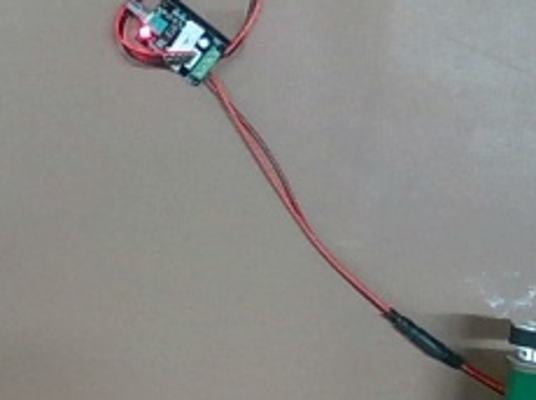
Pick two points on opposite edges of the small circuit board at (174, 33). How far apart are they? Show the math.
Actual size ≈ 4.9 cm
Edge pixels: (150, 14), (214, 65)
Size in the image = √((214 - 150)² + (65 - 14)²) = 82 px
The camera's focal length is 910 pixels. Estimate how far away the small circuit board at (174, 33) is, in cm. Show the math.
Distance = focal length × actual size / size in the image = 910 × 4.9 / 82 = 54.4 cm
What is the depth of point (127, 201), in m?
0.575
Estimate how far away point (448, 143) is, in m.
0.574
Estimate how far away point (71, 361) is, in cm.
59.0
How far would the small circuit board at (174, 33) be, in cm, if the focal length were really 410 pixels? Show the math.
Distance = focal length × actual size / size in the image = 410 × 4.9 / 82 = 24.5 cm
